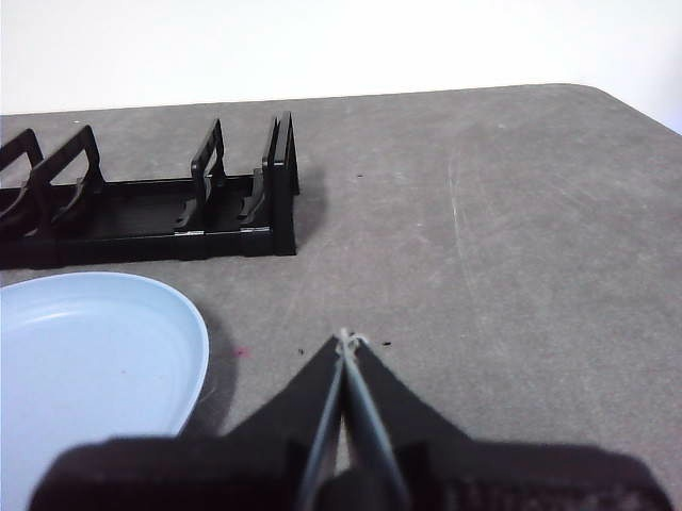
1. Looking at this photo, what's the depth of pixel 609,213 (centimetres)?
41.0
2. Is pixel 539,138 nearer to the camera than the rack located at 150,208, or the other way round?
rack located at 150,208
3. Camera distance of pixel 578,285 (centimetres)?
33.2
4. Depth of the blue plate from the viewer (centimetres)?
29.1
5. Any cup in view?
no
